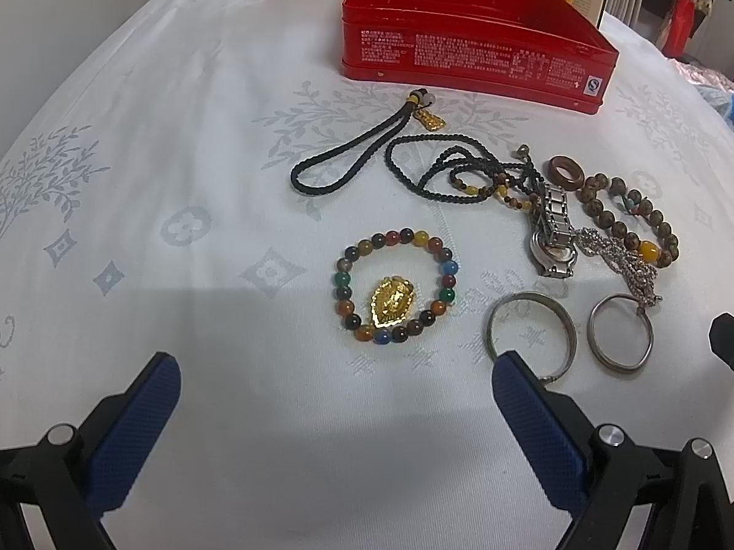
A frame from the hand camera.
1. Is the gold pendant @ 394,294 narrow enough for fingers limited to a 1 centimeter opening? Write 1 for yes and 0 for no.
0
2. Could you work out how the gold pendant @ 394,294 must move to reach the red box @ 418,24, in terms of the camera's left/right, up/down and forward/back? Roughly is fine.
4 centimeters right, 20 centimeters up, 7 centimeters forward.
